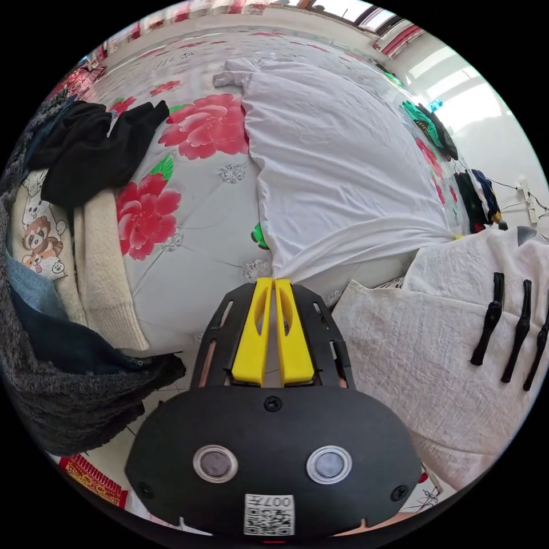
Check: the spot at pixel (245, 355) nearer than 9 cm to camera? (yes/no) Yes
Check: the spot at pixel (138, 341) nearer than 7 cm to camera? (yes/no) No
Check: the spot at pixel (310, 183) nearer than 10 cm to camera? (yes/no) No
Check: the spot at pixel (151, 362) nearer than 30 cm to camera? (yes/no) Yes
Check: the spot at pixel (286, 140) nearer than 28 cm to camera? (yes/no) Yes
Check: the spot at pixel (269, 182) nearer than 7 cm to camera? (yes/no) No
